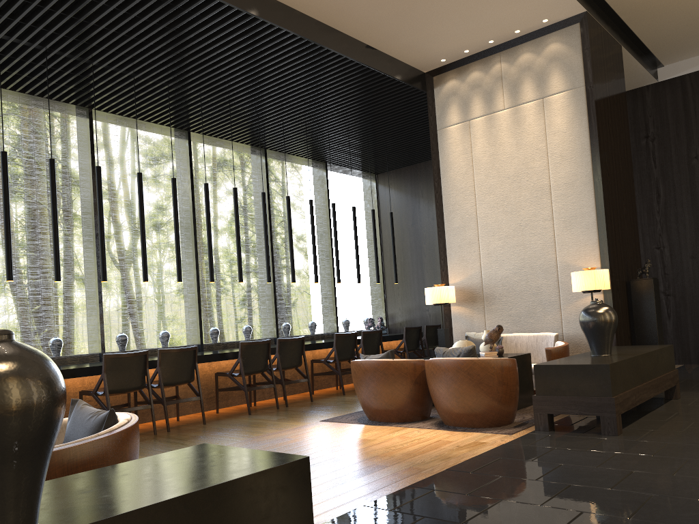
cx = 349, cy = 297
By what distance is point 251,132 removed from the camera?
9.22 metres

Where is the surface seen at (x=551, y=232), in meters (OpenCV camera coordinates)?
(2.32, -0.75, 6.95)

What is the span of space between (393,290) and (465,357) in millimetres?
7203

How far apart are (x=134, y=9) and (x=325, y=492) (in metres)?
4.70

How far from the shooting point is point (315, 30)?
6.39 meters

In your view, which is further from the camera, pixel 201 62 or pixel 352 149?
pixel 352 149

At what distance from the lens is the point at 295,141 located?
9.76 meters

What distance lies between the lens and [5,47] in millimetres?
6504

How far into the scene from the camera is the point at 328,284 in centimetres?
1108

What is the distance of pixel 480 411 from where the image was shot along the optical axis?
4.94 m

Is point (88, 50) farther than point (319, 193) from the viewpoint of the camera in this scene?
No

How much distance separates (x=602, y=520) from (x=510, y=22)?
19.1ft

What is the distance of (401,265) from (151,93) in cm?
602

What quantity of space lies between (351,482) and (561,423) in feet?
7.18

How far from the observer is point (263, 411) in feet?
23.0

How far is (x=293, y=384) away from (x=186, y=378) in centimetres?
238

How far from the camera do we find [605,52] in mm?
7024

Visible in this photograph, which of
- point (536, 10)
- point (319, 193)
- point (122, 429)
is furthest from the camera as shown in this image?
point (319, 193)

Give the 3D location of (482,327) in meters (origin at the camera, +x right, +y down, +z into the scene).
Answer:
(1.66, 0.37, 7.53)

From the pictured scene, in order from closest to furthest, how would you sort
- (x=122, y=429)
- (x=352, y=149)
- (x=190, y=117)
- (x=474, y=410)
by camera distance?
1. (x=122, y=429)
2. (x=474, y=410)
3. (x=190, y=117)
4. (x=352, y=149)

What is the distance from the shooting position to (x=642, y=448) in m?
3.91

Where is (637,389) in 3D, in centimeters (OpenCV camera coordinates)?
(228, 73, 478)

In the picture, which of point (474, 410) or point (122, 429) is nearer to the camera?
point (122, 429)
